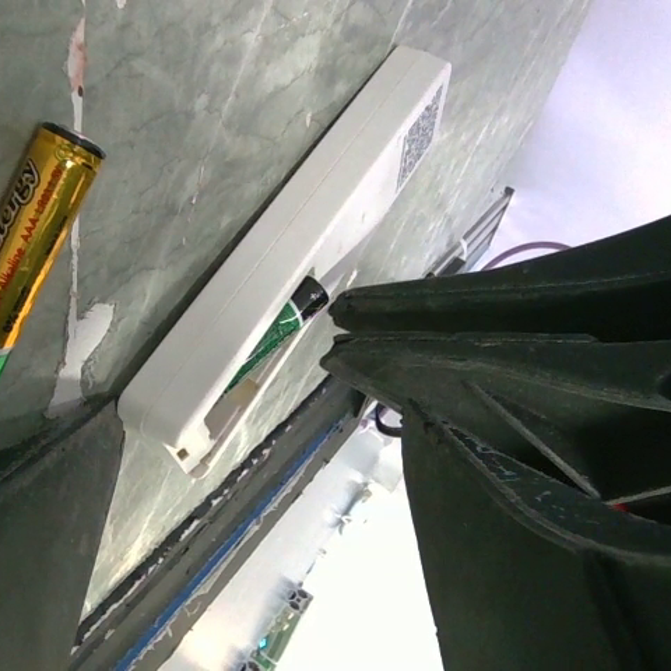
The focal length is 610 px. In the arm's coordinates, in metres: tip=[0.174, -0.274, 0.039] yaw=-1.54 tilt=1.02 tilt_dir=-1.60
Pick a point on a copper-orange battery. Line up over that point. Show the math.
Copper-orange battery: at (59, 167)
Where the gripper would land: (225, 391)
Error right in the image ≈ -0.016 m
Error up in the image ≈ 0.075 m
Image right, in the arm's axes = (cos(yaw), sin(yaw)) = (cos(-1.54), sin(-1.54)) = (0.031, -1.000)
Image up, in the arm's axes = (-sin(yaw), cos(yaw)) = (1.000, 0.031)
Move = error right × image right + error up × image up = -0.016 × (0.031, -1.000) + 0.075 × (1.000, 0.031) = (0.075, 0.018) m
New position = tip + move = (0.174, -0.274) + (0.075, 0.018) = (0.249, -0.256) m
Length of the move = √(0.075² + 0.018²) = 0.077 m
Lined up before the move (within 0.02 m)? 0.077 ≥ 0.02, so no
